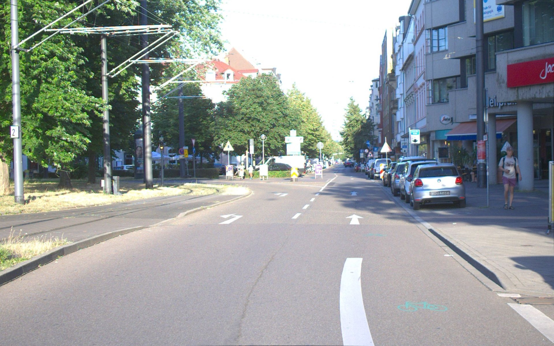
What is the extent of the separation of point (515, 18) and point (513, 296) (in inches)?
1483

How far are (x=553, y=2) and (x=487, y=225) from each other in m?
18.5

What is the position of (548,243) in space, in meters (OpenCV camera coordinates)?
(4.94, 1.33, 17.89)

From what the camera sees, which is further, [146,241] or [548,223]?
[548,223]

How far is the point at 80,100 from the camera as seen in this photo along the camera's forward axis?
35490mm

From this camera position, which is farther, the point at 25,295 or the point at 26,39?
the point at 26,39

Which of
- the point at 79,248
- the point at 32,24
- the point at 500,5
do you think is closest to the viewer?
the point at 79,248

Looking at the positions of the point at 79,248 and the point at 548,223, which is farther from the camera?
the point at 548,223

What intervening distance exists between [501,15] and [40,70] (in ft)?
75.7

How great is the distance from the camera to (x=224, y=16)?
74.6m

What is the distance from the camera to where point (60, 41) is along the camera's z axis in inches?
1425

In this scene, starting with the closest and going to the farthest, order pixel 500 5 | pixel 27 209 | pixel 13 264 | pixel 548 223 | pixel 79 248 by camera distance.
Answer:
pixel 13 264
pixel 79 248
pixel 548 223
pixel 27 209
pixel 500 5

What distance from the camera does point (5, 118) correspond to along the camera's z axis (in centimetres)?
3541

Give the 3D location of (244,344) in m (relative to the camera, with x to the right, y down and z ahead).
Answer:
(-0.25, 1.46, 8.25)

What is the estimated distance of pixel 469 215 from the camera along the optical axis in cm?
2755

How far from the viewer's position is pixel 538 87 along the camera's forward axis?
3747 centimetres

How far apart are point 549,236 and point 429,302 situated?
9024 mm

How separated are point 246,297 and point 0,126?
26.5 m

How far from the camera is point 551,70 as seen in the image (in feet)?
120

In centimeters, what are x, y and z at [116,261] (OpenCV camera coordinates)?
(-249, 143, 1546)

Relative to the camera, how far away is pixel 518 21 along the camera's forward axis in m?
46.5

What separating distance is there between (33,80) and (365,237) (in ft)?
60.5

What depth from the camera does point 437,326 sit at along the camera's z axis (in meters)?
9.16
